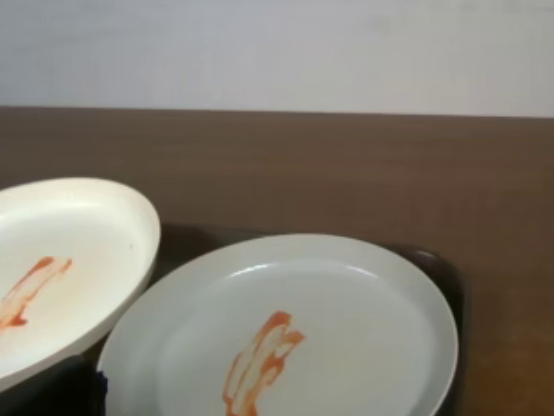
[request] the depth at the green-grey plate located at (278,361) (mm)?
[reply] 330 mm
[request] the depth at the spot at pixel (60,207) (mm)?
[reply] 458 mm
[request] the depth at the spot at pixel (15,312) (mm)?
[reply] 389 mm
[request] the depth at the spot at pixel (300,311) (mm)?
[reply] 359 mm
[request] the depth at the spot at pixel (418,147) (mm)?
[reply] 539 mm
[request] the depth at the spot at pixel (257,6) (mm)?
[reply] 592 mm
